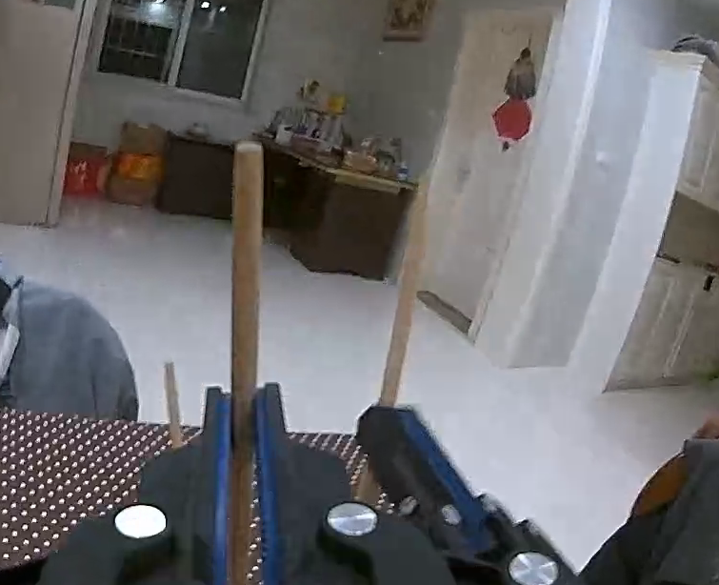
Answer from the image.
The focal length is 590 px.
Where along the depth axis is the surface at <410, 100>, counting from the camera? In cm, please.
393.6cm

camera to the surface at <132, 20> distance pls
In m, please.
3.773m

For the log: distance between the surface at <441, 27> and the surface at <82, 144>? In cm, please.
276.7cm

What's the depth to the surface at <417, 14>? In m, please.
3.895m

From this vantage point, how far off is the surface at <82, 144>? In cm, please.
394.4cm

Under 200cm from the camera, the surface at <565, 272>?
nope

